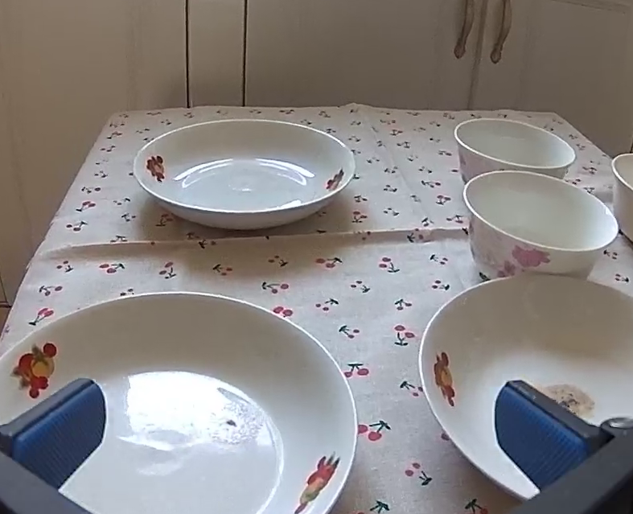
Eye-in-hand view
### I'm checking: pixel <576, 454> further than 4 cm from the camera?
yes

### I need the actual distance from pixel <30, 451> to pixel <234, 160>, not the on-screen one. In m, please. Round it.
approximately 0.47 m

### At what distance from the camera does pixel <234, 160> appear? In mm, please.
approximately 547 mm

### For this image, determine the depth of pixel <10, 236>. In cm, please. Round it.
approximately 97 cm

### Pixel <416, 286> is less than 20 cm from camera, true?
no

